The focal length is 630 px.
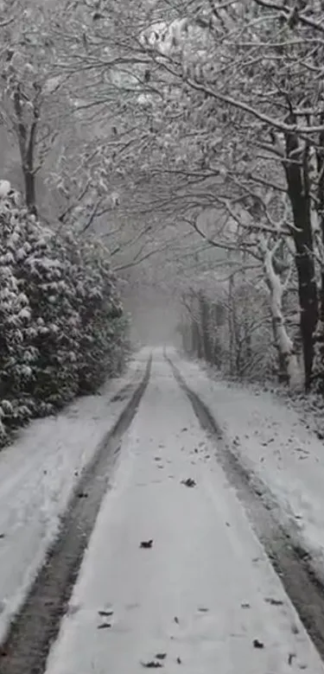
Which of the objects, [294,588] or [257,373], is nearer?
[294,588]

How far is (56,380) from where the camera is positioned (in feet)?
55.1

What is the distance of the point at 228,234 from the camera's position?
24.6 meters

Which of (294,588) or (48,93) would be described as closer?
(294,588)

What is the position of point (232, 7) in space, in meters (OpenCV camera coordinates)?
(0.89, -4.14, 7.99)

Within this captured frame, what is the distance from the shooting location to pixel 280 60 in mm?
7961

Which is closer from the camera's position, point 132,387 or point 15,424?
point 15,424

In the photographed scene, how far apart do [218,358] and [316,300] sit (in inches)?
851

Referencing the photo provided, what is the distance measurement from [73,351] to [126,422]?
168 inches

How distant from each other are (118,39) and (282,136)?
721cm

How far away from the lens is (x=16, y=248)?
1480cm

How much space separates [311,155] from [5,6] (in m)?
8.37

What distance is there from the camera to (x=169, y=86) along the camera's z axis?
8.89 metres

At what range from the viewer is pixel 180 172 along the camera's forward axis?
48.9 feet

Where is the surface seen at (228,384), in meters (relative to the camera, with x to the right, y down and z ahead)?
(2.58, 1.82, 24.57)

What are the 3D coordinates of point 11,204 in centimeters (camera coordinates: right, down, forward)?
(-328, -289, 1386)

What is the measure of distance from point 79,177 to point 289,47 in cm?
416

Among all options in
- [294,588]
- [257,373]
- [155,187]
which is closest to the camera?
[294,588]

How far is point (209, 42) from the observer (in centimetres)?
867

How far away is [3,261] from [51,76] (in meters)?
3.57

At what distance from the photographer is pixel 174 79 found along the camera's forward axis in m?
10.8

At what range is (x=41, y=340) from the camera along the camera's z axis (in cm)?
1627

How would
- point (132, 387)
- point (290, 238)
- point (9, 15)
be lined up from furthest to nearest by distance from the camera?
1. point (132, 387)
2. point (290, 238)
3. point (9, 15)
